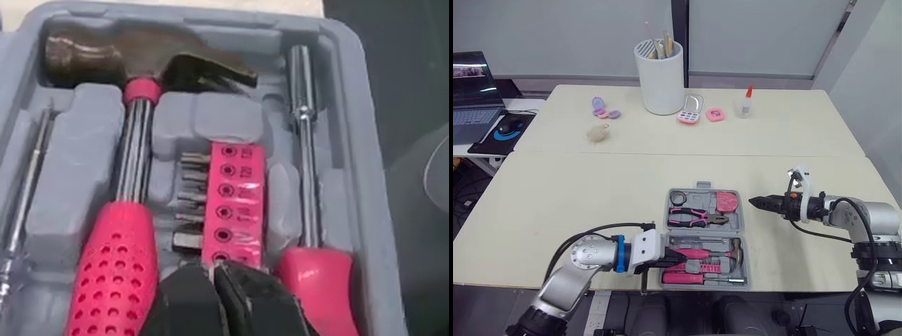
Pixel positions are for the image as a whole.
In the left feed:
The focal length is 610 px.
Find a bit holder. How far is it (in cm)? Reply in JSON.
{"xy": [217, 202], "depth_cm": 17.1}
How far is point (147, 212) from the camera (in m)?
0.169
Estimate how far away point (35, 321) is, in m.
0.158
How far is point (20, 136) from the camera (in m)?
0.184
